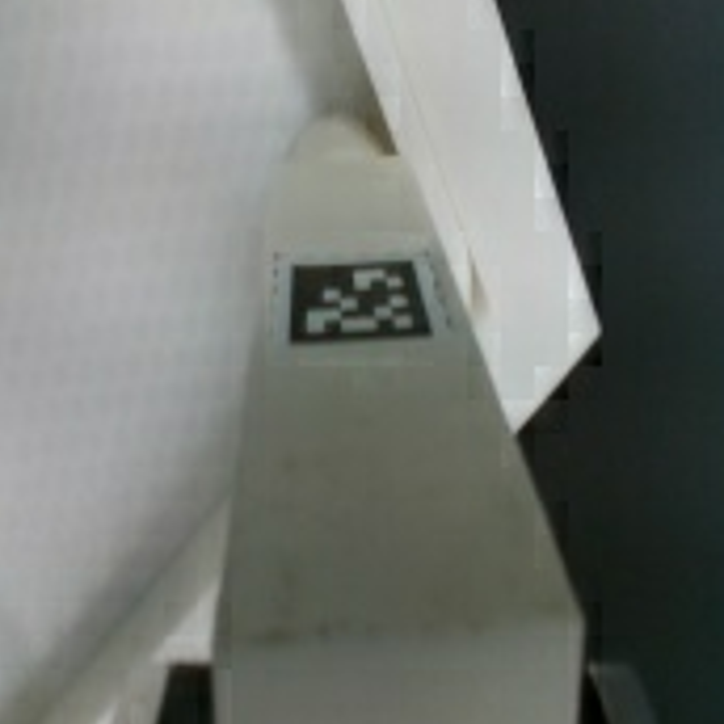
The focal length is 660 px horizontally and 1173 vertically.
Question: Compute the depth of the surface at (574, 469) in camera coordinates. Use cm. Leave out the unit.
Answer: 21

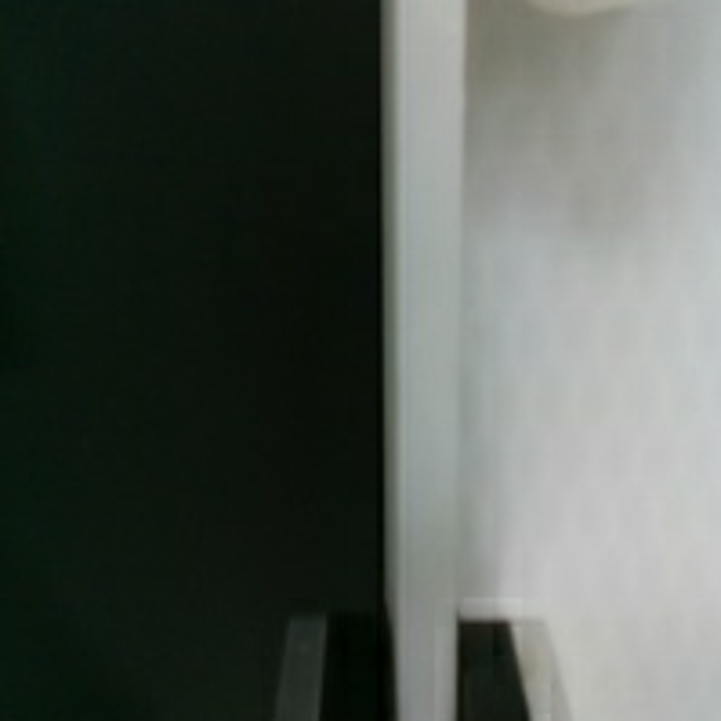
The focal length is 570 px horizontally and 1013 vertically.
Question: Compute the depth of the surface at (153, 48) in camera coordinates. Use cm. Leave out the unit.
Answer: 14

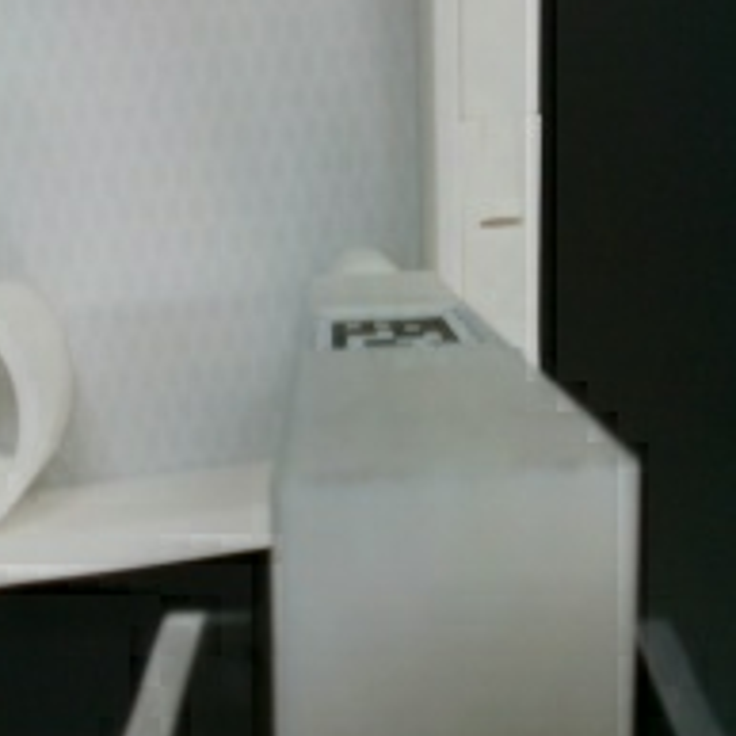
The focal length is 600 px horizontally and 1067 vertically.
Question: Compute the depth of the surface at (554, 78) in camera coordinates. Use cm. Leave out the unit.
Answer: 19

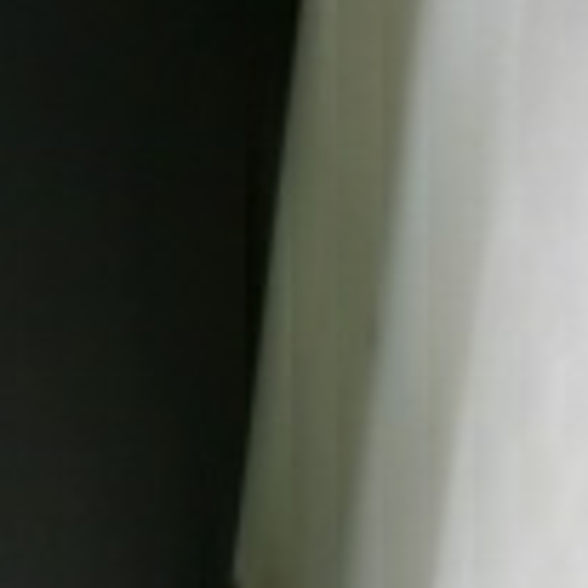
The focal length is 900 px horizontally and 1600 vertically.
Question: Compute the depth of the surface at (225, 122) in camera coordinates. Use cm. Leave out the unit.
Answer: 14

